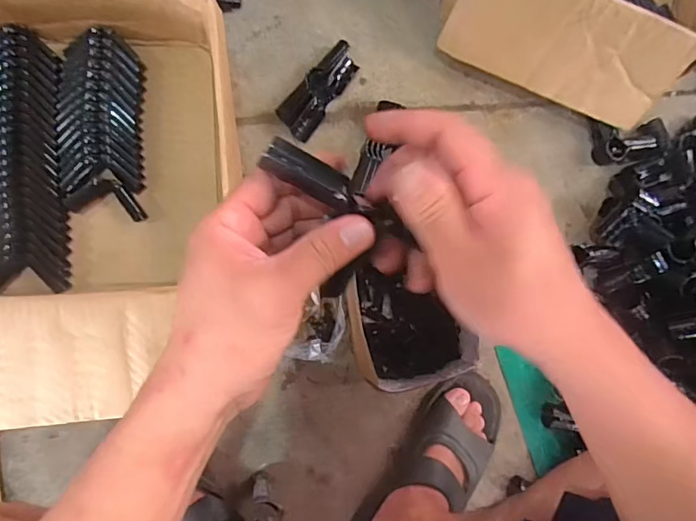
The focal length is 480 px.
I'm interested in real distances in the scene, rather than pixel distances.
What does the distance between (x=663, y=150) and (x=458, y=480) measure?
55.3 centimetres

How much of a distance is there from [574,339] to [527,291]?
3.6 cm

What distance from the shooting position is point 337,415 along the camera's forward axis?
631mm

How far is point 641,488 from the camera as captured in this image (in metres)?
0.261

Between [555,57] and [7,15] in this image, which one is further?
[555,57]

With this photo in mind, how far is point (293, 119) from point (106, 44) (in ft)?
0.805

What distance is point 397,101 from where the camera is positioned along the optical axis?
68.4cm

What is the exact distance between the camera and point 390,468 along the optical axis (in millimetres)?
634

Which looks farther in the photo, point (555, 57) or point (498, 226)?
point (555, 57)

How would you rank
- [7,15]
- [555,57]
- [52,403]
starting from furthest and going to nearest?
1. [555,57]
2. [7,15]
3. [52,403]

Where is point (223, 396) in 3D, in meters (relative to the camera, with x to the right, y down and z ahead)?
(-0.060, 0.066, 0.229)

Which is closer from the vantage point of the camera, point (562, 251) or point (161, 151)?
point (562, 251)

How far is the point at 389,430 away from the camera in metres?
0.637

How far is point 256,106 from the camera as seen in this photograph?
0.647m

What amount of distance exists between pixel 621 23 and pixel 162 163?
24.10 inches

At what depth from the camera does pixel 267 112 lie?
0.651 m

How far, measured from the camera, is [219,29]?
52.0 cm

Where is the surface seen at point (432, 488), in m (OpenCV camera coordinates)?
(0.099, 0.268, 0.563)

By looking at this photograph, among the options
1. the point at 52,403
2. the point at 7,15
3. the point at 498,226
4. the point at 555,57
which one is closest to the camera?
the point at 498,226

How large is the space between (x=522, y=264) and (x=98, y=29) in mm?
596

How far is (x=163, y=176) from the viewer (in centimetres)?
61.7

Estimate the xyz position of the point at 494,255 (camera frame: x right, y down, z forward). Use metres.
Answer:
(0.070, -0.002, 0.229)

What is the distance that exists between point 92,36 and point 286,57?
242 mm
